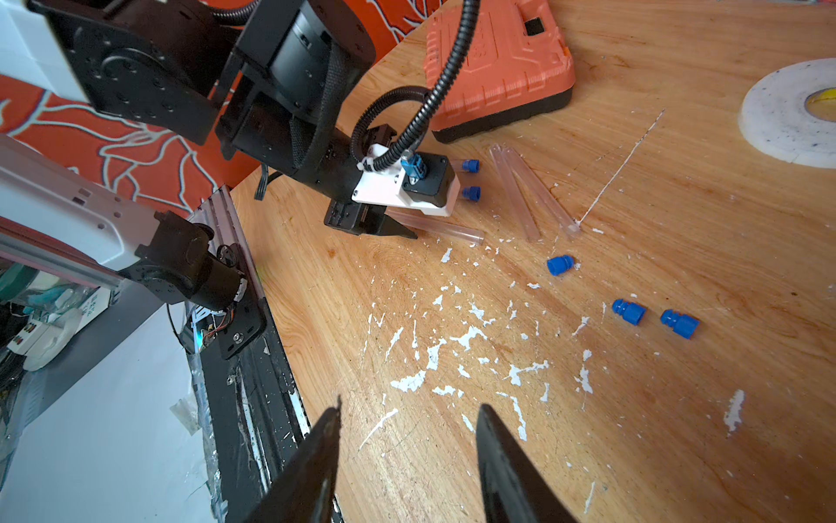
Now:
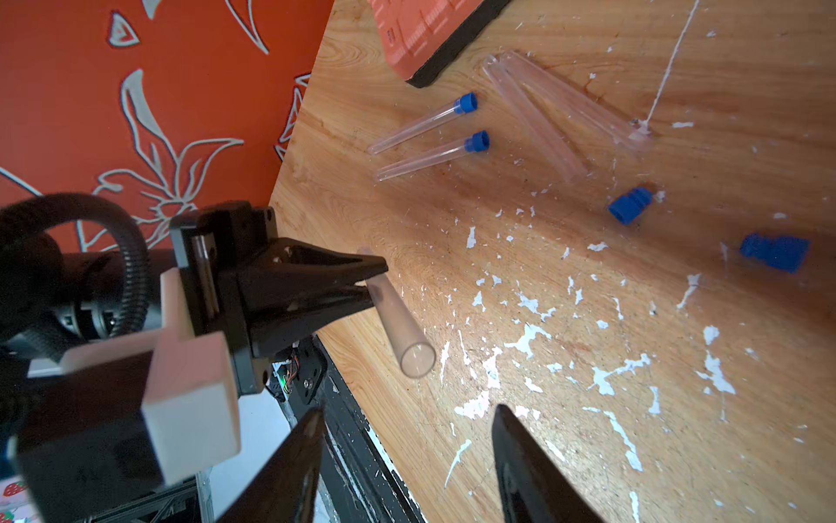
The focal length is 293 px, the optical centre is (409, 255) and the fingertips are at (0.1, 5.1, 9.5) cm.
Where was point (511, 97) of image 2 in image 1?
[503, 175]
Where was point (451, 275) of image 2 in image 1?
[421, 277]
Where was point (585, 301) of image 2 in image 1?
[517, 318]
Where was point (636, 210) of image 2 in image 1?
[562, 269]
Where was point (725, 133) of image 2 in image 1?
[617, 243]
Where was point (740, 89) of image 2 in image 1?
[629, 224]
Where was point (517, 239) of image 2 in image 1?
[480, 266]
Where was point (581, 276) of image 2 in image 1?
[518, 301]
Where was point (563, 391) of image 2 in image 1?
[485, 378]
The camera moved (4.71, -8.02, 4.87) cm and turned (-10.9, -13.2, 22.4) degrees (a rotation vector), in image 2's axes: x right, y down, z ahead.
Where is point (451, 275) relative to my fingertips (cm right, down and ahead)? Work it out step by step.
Match in image 1: (421, 277)
Lens distortion: small
Without the rotation = (421, 277) rotated by (10.9, 13.2, -22.4) degrees = (486, 202)
Parallax in y = 202 - 275 = -73 px
Pixels from centre = 202 - 255 = -53 px
Depth = (focal length * move down - pixels from centre * move ahead) / parallax = (293 * (-8.02) - (-53) * 4.87) / (-73) = (-2349.86 - (-258.11)) / (-73) = -2091.75 / (-73) = 28.7 cm
Right of the camera: about 4.2 cm
Down from the camera: about 1.8 cm
From the fingertips = (right, down, depth) - fingertips = (4.2, 1.8, 28.7) - (0.1, 5.1, 9.5) = (4.1, -3.3, 19.2) cm
Would the fingertips close on that exact spot? no
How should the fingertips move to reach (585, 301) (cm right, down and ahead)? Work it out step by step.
Match in image 1: (517, 318)
Lens distortion: small
Without the rotation = (517, 318) rotated by (10.9, 13.2, -22.4) degrees = (607, 202)
Parallax in y = 202 - 301 = -99 px
Pixels from centre = 202 - 255 = -53 px
Depth = (focal length * move down - pixels from centre * move ahead) / parallax = (293 * (-8.02) - (-53) * 4.87) / (-99) = (-2349.86 - (-258.11)) / (-99) = -2091.75 / (-99) = 21.1 cm
Right of the camera: about 12.7 cm
Down from the camera: about 3.1 cm
From the fingertips = (right, down, depth) - fingertips = (12.7, 3.1, 21.1) - (0.1, 5.1, 9.5) = (12.6, -2.0, 11.6) cm
Would the fingertips close on that exact spot? no
